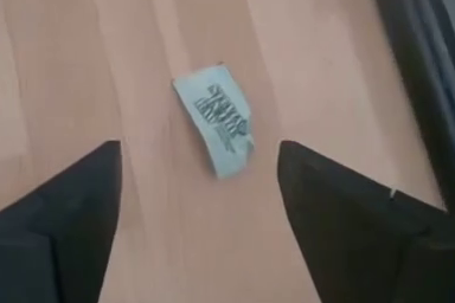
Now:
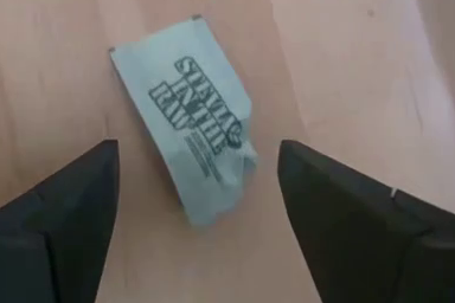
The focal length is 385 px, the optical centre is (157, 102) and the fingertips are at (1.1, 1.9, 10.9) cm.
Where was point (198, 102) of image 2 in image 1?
[221, 109]
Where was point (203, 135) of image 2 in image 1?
[224, 127]
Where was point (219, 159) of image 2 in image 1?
[234, 140]
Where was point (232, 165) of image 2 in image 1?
[241, 144]
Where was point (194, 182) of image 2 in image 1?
[221, 153]
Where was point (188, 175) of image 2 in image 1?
[217, 149]
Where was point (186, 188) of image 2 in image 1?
[216, 155]
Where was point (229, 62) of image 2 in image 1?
[239, 88]
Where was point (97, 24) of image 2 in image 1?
[165, 66]
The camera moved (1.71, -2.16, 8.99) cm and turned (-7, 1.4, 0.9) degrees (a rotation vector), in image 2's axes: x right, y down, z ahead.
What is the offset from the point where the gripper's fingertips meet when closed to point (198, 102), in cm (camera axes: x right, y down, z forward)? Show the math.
In image 1: (221, 109)
Lens distortion: small
With the camera's turn undone = (221, 109) rotated by (7, -1.4, -0.9) degrees = (211, 61)
Disparity in y = 61 - 102 = -41 px
Pixels from centre = 61 - 102 = -41 px
Depth = (focal length × move down - pixels from centre × move ahead) / disparity = (385 × (-2.16) - (-41) × 8.99) / (-41) = (-831.6 - (-368.59)) / (-41) = -463.01 / (-41) = 11.3 cm
Right of the camera = (x - centre x) × depth / focal length = (198 - 157) × 11.3 / 385 = 1.2 cm
Down from the camera = (y - centre y) × depth / focal length = (102 - 102) × 11.3 / 385 = 0.0 cm
From the fingertips = (right, down, depth) - fingertips = (1.2, 0.0, 11.3) - (1.1, 1.9, 10.9) = (0.1, -1.9, 0.4) cm
Between the fingers? maybe
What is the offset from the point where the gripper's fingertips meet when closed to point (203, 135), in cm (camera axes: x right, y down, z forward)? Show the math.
In image 1: (224, 127)
Lens distortion: small
With the camera's turn undone = (224, 127) rotated by (7, -1.4, -0.9) degrees = (214, 79)
Disparity in y = 79 - 135 = -56 px
Pixels from centre = 79 - 102 = -23 px
Depth = (focal length × move down - pixels from centre × move ahead) / disparity = (385 × (-2.16) - (-23) × 8.99) / (-56) = (-831.6 - (-206.77)) / (-56) = -624.83 / (-56) = 11.2 cm
Right of the camera = (x - centre x) × depth / focal length = (203 - 157) × 11.2 / 385 = 1.3 cm
Down from the camera = (y - centre y) × depth / focal length = (135 - 102) × 11.2 / 385 = 1.0 cm
From the fingertips = (right, down, depth) - fingertips = (1.3, 1.0, 11.2) - (1.1, 1.9, 10.9) = (0.2, -0.9, 0.3) cm
Between the fingers? maybe
